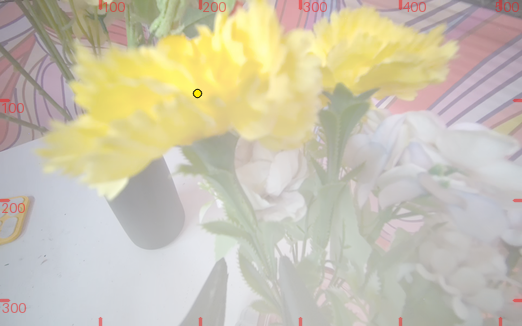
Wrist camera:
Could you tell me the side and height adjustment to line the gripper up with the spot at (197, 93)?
Translate 1.7cm left and 8.1cm up.
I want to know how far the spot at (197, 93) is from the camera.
About 5.4cm.
